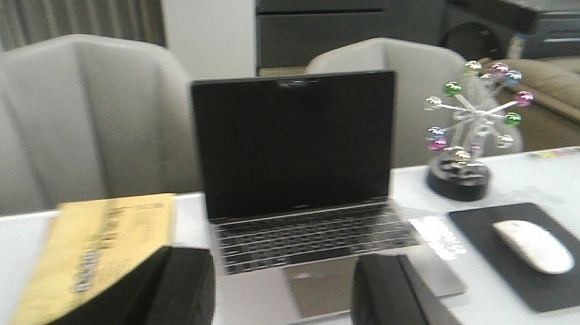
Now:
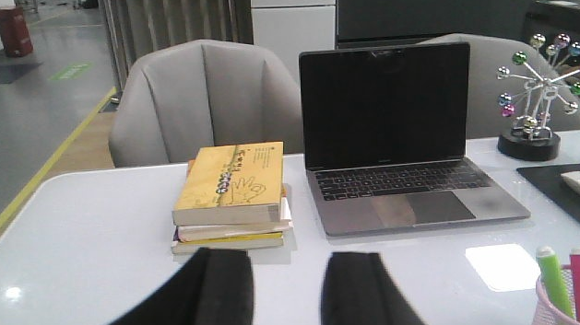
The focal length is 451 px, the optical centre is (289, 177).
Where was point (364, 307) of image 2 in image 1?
on the gripper
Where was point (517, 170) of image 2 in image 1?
[449, 215]
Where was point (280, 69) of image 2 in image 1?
[179, 75]
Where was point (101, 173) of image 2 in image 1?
out of view
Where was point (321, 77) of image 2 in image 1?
[220, 112]
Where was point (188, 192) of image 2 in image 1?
[30, 293]
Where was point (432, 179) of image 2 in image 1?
[354, 234]
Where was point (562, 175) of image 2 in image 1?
[496, 226]
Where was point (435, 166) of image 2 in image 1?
[359, 213]
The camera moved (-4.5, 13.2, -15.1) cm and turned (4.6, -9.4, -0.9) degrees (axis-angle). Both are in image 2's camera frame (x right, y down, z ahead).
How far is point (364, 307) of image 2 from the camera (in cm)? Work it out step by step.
Same point in image 1: it moves with the camera, so can't triangulate
Depth by eye ≈ 8.9 cm
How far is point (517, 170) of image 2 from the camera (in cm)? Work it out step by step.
Same point in image 1: (449, 215)
Lens distortion: small
Without the rotation = (449, 215) rotated by (-4.6, 9.4, 0.9) degrees = (540, 260)
Shift in y = 260 - 170 = 90 px
Pixels from centre = 260 - 177 = 83 px
Depth = (focal length * move down - pixels from centre * move ahead) / shift = (451 * 13.2 - 83 * (-15.1)) / 90 = (5953.2 - (-1253.3)) / 90 = 7206.5 / 90 = 80.1 cm
